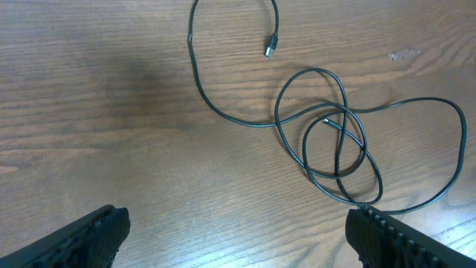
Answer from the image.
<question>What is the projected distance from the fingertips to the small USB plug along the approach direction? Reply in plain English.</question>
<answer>Projected onto the approach axis, the distance from the fingertips to the small USB plug comes to 12.0 in.</answer>
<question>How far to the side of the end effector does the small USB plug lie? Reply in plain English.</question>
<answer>The left-right offset of the small USB plug with respect to the end effector is 1.9 in to the right.</answer>
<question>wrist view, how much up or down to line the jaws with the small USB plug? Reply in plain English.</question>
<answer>In the end effector frame, the vertical misalignment between the approach axis and the small USB plug is 1.6 in up.</answer>
